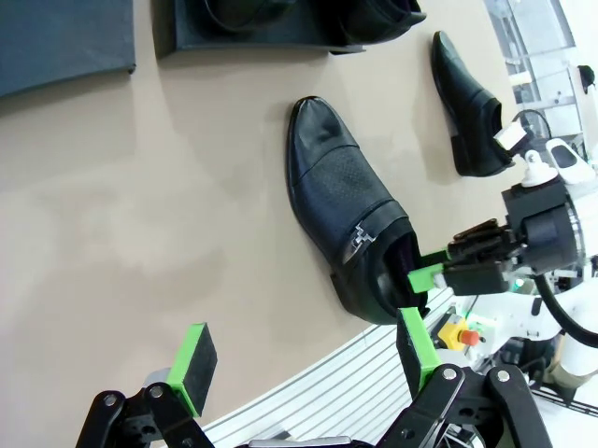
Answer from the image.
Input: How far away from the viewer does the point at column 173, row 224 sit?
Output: 30.0 centimeters
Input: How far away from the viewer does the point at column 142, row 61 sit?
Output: 27.3 centimeters
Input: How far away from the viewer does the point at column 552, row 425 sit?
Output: 184.0 centimeters
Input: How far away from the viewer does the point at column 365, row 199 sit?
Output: 34.5 centimeters
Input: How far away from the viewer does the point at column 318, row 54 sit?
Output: 38.6 centimeters
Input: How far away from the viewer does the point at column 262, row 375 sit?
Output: 35.4 centimeters
